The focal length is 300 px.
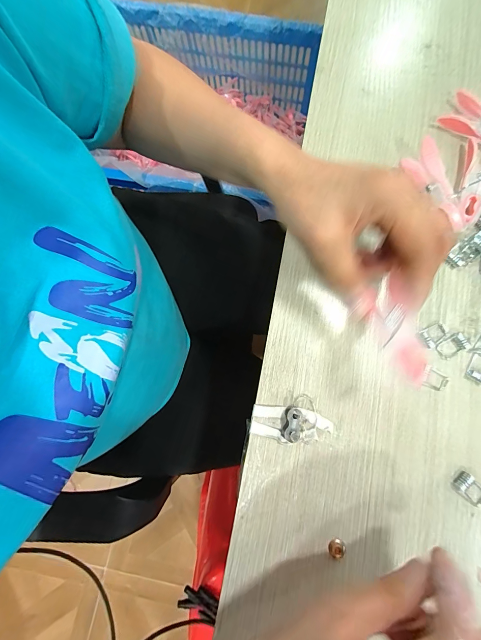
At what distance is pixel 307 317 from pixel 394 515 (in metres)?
0.15

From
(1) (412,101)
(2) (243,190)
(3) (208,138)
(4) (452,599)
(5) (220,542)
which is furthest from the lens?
(2) (243,190)

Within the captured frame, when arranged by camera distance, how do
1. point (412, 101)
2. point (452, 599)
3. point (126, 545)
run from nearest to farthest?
1. point (452, 599)
2. point (412, 101)
3. point (126, 545)

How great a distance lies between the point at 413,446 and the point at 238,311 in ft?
0.78

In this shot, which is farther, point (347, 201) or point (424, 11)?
point (424, 11)

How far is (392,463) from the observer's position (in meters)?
0.23

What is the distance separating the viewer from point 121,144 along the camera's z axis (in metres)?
0.31

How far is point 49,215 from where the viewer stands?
17.6 cm

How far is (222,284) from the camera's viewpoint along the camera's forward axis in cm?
38.2

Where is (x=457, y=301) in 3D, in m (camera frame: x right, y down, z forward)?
(0.180, -0.017, 0.240)

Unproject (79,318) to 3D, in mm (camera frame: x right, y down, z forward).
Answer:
(-106, -2, 206)

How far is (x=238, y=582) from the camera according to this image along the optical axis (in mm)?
221

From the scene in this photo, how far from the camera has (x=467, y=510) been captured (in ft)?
0.73

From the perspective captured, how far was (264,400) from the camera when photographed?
0.780 ft

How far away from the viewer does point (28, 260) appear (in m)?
0.18

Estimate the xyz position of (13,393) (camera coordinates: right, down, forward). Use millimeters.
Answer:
(-133, 42, 190)

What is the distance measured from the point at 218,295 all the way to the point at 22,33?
0.908ft

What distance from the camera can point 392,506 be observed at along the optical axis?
225 millimetres

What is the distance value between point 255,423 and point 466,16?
43.3 cm

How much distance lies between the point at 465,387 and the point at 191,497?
0.90m

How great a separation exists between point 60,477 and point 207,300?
24.0 centimetres

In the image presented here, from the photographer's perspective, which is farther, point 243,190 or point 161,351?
point 243,190

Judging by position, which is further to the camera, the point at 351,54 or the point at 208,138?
the point at 351,54
